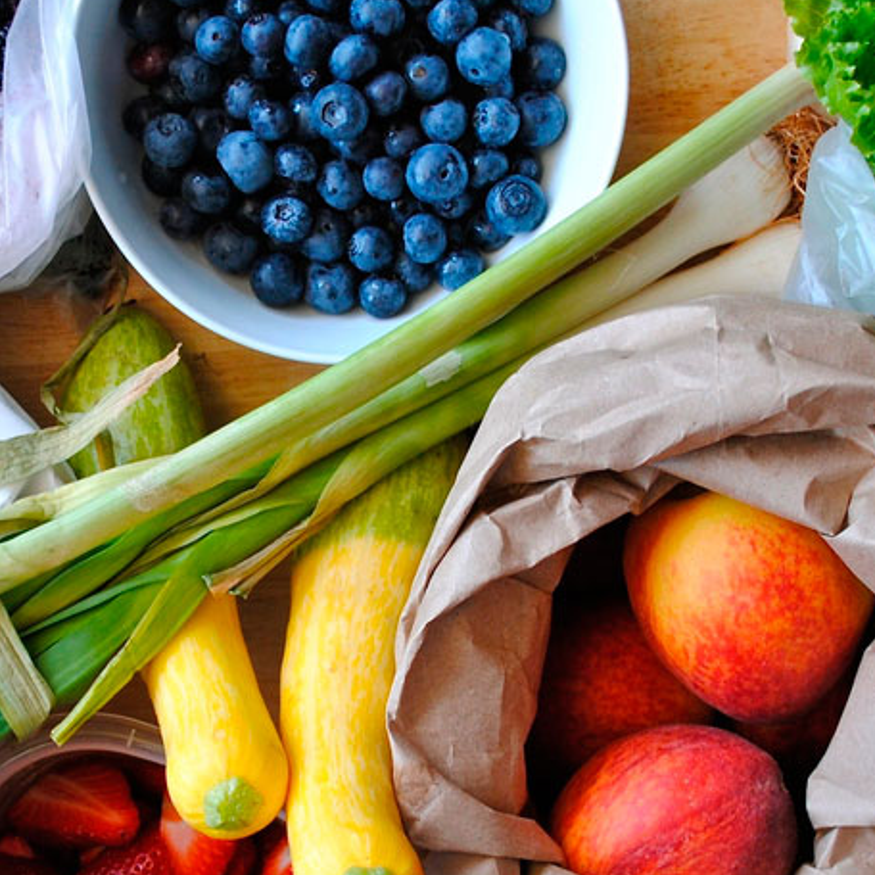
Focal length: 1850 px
Query: Would a 30 mm slot accommodate the peach at (743, 605) widthwise?
Result: No
Query: Give the depth of the wooden cutting board relative to the camera.
Result: 567 mm
